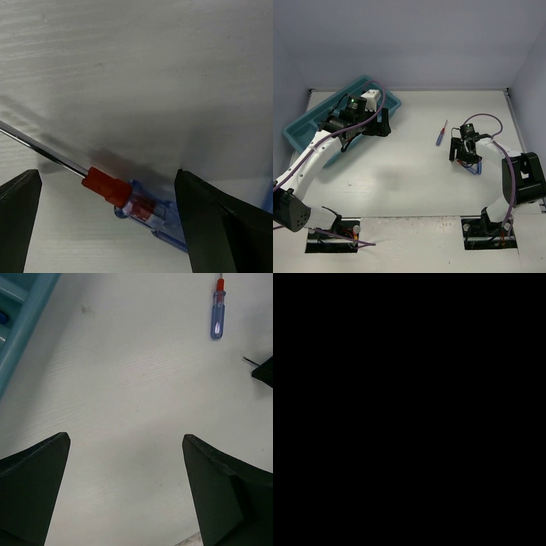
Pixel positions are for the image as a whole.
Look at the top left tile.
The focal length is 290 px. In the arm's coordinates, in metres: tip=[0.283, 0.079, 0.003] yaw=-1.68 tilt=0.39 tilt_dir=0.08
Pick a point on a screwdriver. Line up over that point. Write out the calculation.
Screwdriver: at (123, 194)
Where the gripper would land: (106, 176)
Gap right in the picture ≈ 0.009 m
Gap up in the picture ≈ -0.001 m
Picture right, in the arm's axes = (cos(yaw), sin(yaw)) = (cos(-1.68), sin(-1.68)) = (-0.109, -0.994)
Picture up, in the arm's axes = (-sin(yaw), cos(yaw)) = (0.994, -0.109)
Move = gap right × picture right + gap up × picture up = 0.009 × (-0.109, -0.994) + (-0.001) × (0.994, -0.109) = (-0.002, -0.009) m
Target = tip + move = (0.283, 0.079) + (-0.002, -0.009) = (0.281, 0.070) m
Distance to move = √((-0.002)² + (-0.009)²) = 0.009 m
Lined up already (within 0.02 m)? 0.009 < 0.02, so yes
